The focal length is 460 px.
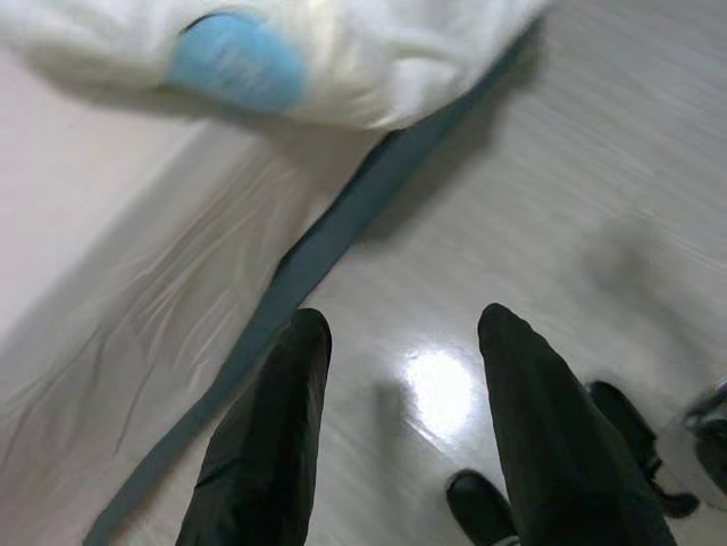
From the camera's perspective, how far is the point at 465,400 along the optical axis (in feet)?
2.308

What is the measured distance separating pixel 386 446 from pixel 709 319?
1.701ft

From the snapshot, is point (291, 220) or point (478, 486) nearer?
point (291, 220)

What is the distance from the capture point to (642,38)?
0.906 meters

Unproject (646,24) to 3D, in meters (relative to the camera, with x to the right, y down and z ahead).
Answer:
(0.551, -0.488, 0.914)

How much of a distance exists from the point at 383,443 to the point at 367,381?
96 millimetres

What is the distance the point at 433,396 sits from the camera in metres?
0.714

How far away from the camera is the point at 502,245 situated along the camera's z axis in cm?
77.8

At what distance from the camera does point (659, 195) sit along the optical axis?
775 mm

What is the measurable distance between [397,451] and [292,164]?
1.495 ft

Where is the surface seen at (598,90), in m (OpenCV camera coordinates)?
(0.437, -0.344, 0.877)

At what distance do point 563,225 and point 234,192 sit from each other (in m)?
0.556

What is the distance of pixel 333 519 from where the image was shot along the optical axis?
2.302 feet

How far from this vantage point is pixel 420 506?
2.200 ft

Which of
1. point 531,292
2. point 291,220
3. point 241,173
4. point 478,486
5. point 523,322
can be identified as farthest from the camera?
point 531,292

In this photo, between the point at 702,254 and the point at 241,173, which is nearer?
the point at 241,173

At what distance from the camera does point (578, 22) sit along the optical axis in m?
0.931

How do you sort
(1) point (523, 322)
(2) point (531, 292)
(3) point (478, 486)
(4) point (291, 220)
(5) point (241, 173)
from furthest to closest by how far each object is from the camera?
(2) point (531, 292) → (3) point (478, 486) → (4) point (291, 220) → (5) point (241, 173) → (1) point (523, 322)

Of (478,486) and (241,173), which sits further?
(478,486)

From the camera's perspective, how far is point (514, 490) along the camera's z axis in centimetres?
7.1

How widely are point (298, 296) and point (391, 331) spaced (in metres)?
0.162

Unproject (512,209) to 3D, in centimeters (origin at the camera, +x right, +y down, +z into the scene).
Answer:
(24.9, -10.7, 79.9)

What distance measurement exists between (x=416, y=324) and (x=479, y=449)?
0.209 m
